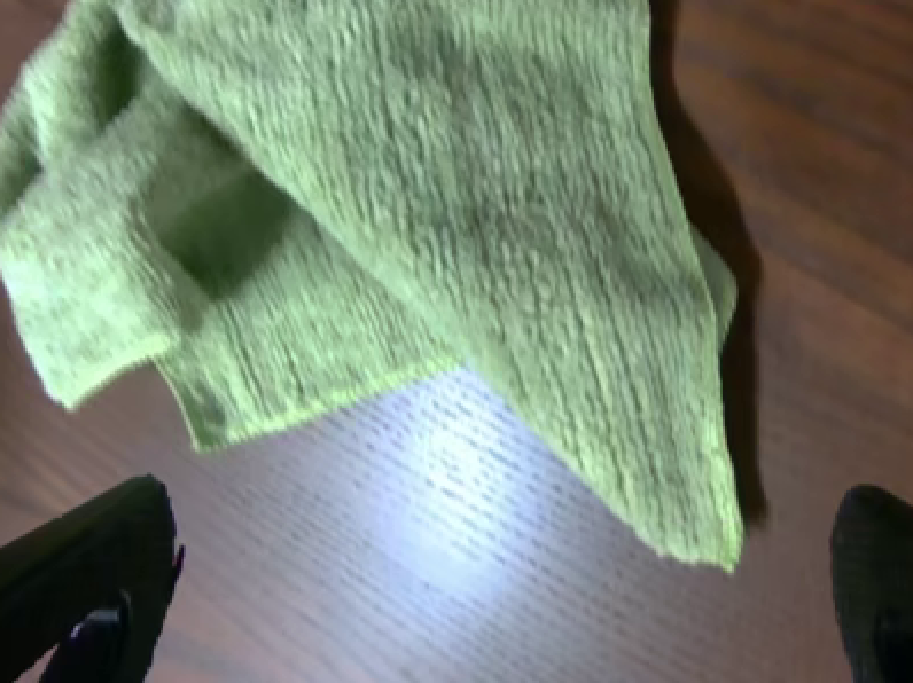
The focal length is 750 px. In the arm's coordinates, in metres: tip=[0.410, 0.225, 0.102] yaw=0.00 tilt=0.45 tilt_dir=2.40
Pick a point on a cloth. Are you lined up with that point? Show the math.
Cloth: at (326, 186)
Going straight down, the gripper lands at: (622, 370)
Offset right in the picture ≈ -0.065 m
Offset up in the picture ≈ 0.043 m
Picture right, in the arm's axes = (cos(yaw), sin(yaw)) = (cos(0.00), sin(0.00)) = (1.000, 0.000)
Picture up, in the arm's axes = (-sin(yaw), cos(yaw)) = (0.000, 1.000)
Move = offset right · picture right + offset up · picture up = -0.065 · (1.000, 0.000) + 0.043 · (0.000, 1.000) = (-0.065, 0.043) m
New position = tip + move = (0.410, 0.225) + (-0.065, 0.043) = (0.345, 0.268) m
Distance to move = √((-0.065)² + 0.043²) = 0.078 m
Lined up (within 0.02 m)? 0.078 ≥ 0.02, so no
